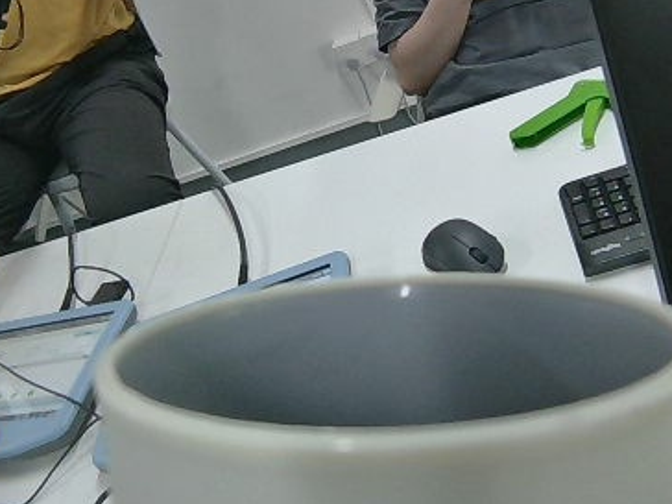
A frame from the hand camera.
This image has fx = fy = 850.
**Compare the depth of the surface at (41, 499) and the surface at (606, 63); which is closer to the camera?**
the surface at (606, 63)

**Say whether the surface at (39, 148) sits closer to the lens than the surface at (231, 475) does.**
no

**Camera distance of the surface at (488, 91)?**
135.8 centimeters

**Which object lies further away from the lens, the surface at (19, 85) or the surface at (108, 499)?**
the surface at (19, 85)

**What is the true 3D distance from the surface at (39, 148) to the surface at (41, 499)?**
89.7 centimeters

